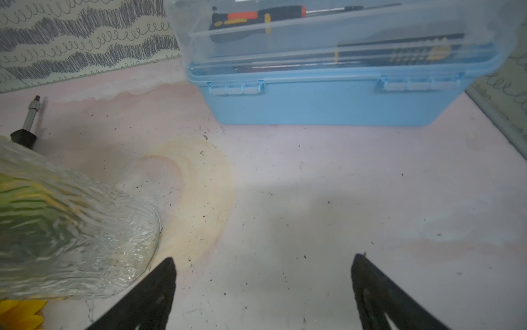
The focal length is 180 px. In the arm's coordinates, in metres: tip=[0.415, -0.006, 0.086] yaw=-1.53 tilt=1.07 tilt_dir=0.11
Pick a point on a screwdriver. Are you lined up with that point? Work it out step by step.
Screwdriver: pixel (273, 14)
Spot straight below the gripper: (273, 277)
Offset right in the image ≈ 0.016 m
Offset up in the image ≈ 0.190 m
Image right, in the arm's axes = (cos(yaw), sin(yaw)) = (cos(-1.53), sin(-1.53)) = (0.041, -0.999)
Image up, in the arm's axes = (-sin(yaw), cos(yaw)) = (0.999, 0.041)
Move = offset right × image right + offset up × image up = 0.016 × (0.041, -0.999) + 0.190 × (0.999, 0.041) = (0.190, -0.008) m
Target = tip + move = (0.415, -0.006) + (0.190, -0.008) = (0.605, -0.014) m
Length of the move = √(0.190² + (-0.008)²) = 0.190 m
Lined up (within 0.02 m)? 0.190 ≥ 0.02, so no
